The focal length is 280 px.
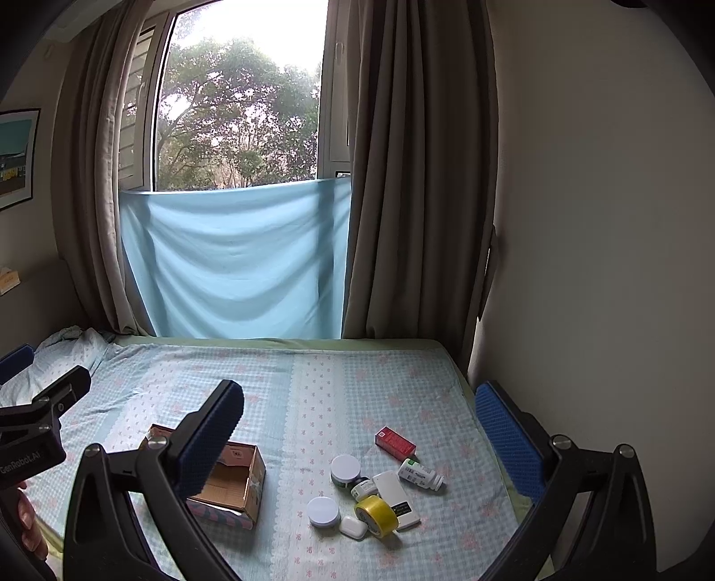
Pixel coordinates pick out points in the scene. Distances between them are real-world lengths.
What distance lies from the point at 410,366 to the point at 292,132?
109.3cm

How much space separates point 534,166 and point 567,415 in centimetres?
76.3

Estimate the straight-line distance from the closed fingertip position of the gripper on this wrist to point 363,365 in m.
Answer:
0.856

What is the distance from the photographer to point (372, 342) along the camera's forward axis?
1.109 m

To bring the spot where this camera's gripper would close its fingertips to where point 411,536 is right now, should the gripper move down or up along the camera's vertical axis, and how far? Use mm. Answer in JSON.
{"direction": "down", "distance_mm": 457}

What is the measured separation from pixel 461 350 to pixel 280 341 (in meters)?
0.774

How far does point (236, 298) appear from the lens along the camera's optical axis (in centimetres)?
125.1

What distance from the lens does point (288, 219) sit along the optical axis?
113.0cm

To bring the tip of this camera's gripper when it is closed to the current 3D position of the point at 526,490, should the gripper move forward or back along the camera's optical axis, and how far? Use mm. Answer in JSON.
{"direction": "back", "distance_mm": 65}

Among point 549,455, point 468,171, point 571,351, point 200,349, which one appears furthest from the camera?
point 200,349

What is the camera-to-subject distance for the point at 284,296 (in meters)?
1.275

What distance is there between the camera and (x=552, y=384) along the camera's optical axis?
25.46 inches

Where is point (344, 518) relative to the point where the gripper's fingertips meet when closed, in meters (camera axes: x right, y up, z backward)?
(-0.031, -0.427, -0.336)

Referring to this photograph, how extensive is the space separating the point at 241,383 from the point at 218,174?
92.3 centimetres

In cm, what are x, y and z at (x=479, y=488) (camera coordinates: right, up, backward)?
(29.9, -44.9, -51.5)

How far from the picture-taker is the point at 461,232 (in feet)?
3.198

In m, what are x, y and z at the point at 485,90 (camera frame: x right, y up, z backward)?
(0.482, 0.817, -0.715)

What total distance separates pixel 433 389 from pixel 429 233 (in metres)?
0.569

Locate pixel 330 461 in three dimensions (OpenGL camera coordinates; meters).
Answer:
(-0.070, -0.398, -0.621)

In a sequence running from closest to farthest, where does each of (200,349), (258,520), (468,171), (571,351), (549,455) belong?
(549,455) < (258,520) < (571,351) < (468,171) < (200,349)

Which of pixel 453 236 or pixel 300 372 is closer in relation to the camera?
pixel 300 372

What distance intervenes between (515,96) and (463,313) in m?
0.913

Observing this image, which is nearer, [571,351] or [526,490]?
[526,490]

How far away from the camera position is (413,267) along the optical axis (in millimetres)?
1047

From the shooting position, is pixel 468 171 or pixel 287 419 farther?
pixel 468 171

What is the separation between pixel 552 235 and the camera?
0.644 metres

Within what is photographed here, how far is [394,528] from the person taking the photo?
0.410 meters
